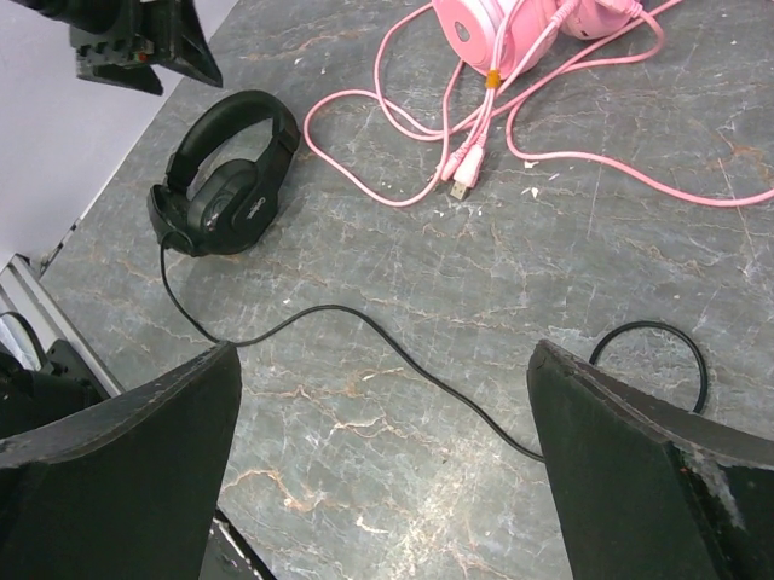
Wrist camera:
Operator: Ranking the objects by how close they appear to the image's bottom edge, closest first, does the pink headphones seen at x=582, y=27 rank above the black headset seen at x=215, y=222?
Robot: no
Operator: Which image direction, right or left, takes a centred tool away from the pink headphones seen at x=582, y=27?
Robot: left
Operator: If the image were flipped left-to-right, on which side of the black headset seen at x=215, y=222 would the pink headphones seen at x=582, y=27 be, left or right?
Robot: left
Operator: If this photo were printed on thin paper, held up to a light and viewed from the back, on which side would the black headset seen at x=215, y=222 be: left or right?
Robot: right
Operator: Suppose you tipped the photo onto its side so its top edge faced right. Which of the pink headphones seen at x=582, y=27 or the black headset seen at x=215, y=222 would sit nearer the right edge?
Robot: the pink headphones
